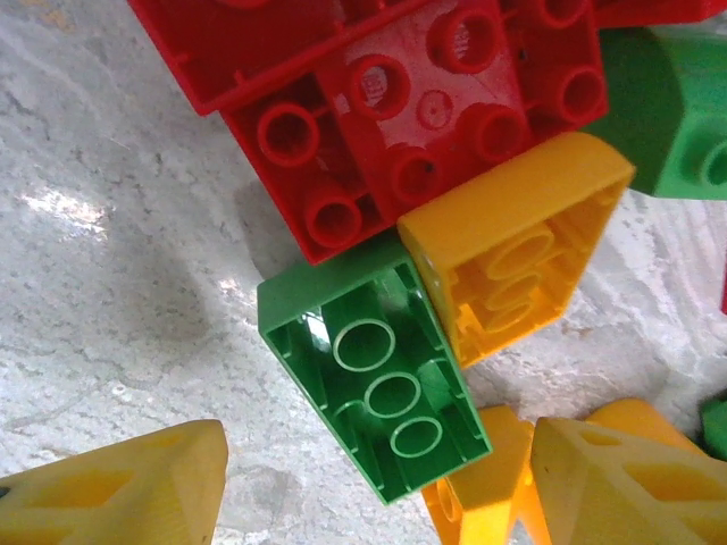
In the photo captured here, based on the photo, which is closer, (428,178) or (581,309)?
(428,178)

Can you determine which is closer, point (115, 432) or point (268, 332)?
point (268, 332)

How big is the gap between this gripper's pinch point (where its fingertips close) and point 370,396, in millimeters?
12

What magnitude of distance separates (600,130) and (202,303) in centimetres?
9.6

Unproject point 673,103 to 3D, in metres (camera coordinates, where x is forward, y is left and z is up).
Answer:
(0.079, -0.055, 0.030)

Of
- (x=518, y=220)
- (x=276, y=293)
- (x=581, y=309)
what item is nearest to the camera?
(x=518, y=220)

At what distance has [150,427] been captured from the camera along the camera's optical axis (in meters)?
0.11

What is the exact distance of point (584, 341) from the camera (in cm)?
13.8

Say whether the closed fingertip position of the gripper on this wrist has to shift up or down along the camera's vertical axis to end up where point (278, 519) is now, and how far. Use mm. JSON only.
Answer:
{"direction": "down", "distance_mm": 43}

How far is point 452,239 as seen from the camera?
6.7 cm

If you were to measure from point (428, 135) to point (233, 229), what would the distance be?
0.05 metres

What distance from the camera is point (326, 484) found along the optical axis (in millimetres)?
139

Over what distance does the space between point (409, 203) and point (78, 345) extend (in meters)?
0.08

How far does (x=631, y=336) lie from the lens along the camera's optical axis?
0.14 m

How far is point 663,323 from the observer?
0.468ft

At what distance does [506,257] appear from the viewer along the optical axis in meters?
0.08

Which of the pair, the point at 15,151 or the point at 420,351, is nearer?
the point at 15,151

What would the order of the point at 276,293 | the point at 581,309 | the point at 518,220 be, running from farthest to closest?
the point at 581,309, the point at 276,293, the point at 518,220

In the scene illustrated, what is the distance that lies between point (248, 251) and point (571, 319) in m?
0.10

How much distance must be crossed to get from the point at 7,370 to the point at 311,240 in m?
0.08

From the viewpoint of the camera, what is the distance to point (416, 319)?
0.11m

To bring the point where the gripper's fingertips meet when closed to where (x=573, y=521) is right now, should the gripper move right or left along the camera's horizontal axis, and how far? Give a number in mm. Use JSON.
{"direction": "right", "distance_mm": 33}

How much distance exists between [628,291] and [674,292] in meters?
0.02

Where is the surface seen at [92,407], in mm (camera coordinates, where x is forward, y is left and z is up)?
(107, 67, -33)

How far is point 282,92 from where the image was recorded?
2.80 inches

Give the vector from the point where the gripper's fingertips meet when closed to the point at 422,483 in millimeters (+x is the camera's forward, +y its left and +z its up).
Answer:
(20, -12, -18)

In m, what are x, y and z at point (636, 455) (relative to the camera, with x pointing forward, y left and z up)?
(0.071, -0.043, -0.029)
